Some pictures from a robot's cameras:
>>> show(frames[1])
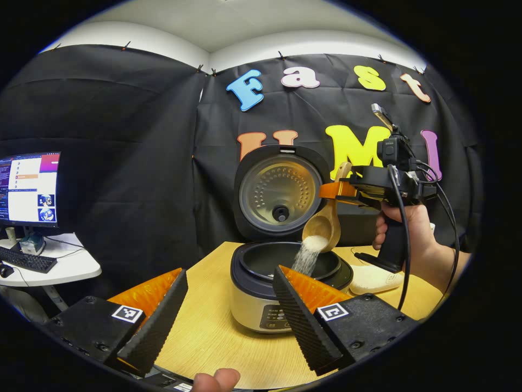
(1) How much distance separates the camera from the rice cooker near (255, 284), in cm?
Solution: Its depth is about 22.8 cm.
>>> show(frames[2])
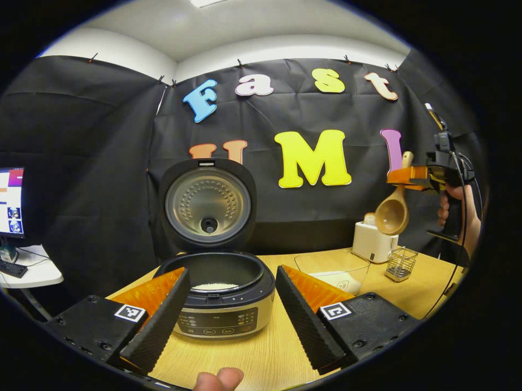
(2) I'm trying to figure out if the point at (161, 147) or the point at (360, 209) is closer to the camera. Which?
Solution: The point at (360, 209) is the nearer one.
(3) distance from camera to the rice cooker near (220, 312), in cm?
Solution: 17.1 cm.
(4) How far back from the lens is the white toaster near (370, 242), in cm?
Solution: Roughly 55.2 cm from the viewpoint.
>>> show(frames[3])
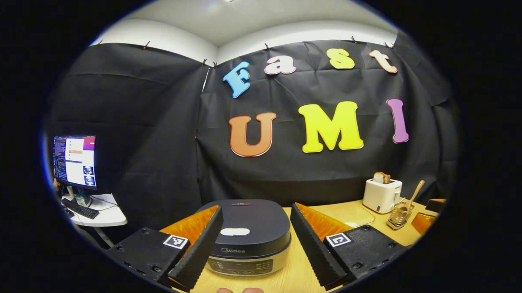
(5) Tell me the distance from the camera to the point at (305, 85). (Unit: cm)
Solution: It's 72.2 cm away.
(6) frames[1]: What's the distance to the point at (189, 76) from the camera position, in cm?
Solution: The depth is 83.3 cm.
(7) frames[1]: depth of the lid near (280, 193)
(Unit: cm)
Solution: About 39.9 cm.
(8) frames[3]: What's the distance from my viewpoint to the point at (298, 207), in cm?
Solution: Somewhere near 12.8 cm.
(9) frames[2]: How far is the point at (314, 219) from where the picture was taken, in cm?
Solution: 73.8 cm from the camera.
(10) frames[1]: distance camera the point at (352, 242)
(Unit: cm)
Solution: 74.2 cm.
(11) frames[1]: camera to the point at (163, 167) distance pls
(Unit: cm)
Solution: 79.9 cm.
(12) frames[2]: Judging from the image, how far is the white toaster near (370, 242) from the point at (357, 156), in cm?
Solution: Somewhere around 42.4 cm.
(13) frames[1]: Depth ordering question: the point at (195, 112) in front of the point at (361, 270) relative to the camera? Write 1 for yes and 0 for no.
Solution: 0
